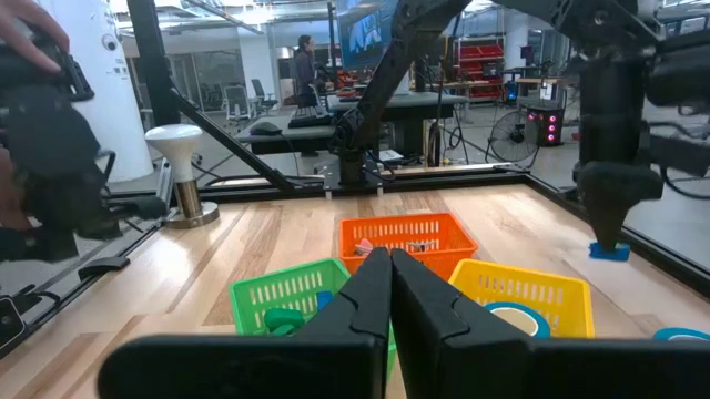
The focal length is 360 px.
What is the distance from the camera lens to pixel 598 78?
36.7 centimetres

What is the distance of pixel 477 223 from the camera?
58.9cm

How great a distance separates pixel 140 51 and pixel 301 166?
19.67 inches

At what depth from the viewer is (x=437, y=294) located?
73mm

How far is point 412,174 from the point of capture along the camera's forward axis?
821 mm

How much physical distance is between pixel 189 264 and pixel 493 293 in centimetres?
40.9

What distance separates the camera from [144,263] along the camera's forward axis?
528 millimetres

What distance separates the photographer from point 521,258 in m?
0.473

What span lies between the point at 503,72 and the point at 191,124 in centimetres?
399.2

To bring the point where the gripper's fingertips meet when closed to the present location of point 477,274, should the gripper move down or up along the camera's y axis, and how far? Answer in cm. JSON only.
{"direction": "down", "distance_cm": 5.4}

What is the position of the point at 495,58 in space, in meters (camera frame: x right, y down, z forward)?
(1.543, -1.588, 3.956)

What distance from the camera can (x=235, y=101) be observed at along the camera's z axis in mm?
3966

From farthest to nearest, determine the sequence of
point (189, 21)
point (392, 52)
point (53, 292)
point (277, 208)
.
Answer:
point (189, 21), point (277, 208), point (392, 52), point (53, 292)

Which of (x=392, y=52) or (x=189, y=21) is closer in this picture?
(x=392, y=52)

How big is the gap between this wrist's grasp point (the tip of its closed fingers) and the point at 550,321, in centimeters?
29.2

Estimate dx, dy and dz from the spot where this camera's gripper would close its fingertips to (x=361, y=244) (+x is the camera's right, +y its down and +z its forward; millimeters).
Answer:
(-3, 39, 373)

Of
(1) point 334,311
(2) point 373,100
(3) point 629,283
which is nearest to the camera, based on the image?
(1) point 334,311

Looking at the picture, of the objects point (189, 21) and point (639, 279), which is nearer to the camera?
point (639, 279)

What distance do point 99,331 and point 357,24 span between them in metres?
1.180

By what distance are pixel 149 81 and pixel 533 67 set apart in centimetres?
392.9

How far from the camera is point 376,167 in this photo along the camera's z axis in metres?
0.811

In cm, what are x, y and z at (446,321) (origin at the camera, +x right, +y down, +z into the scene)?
(1.6, 2.1, 6.2)

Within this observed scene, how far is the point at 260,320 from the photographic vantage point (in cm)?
35.5

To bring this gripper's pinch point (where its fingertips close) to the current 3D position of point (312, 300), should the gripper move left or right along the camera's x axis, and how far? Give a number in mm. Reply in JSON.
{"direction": "left", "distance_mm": 57}

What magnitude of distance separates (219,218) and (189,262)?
0.168m

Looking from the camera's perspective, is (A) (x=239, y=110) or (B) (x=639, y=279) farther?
(A) (x=239, y=110)

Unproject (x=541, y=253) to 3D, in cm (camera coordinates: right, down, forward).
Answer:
(25.1, 7.0, 48.2)
